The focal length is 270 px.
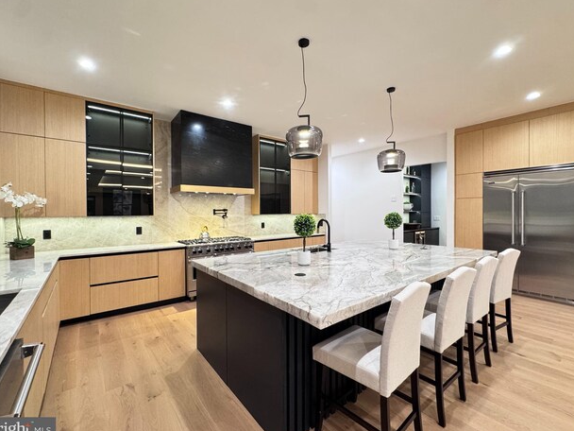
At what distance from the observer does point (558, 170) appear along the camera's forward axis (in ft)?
12.6

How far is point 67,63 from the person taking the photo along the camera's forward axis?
8.50 ft

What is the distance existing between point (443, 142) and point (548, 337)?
3617mm

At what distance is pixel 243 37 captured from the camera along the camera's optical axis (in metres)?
2.28

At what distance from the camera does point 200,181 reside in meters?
4.03

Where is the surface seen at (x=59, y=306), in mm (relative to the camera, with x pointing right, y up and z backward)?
(-2506, -1007, -2981)

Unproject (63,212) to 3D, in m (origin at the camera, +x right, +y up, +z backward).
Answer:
(-2.66, 0.04, -3.22)

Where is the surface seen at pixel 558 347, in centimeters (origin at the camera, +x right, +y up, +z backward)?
(263, -128, -267)

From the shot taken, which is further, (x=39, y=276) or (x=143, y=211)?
(x=143, y=211)

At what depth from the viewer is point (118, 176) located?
142 inches

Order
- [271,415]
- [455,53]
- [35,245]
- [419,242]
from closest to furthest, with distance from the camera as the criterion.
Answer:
[271,415], [455,53], [35,245], [419,242]

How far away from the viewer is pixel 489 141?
452 cm

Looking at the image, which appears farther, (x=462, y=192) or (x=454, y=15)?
(x=462, y=192)

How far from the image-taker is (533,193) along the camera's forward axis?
13.4ft

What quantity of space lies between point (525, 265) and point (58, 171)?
654cm

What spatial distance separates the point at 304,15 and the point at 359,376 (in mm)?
2410

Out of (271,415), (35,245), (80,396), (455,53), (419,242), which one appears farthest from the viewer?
(419,242)

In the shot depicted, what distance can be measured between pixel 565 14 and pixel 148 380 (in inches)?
168

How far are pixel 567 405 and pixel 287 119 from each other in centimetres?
424

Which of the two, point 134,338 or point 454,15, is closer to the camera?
point 454,15

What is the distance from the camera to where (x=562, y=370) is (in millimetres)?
2283

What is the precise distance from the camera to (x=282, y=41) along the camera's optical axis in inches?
91.5

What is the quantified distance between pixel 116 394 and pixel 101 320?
5.44 ft
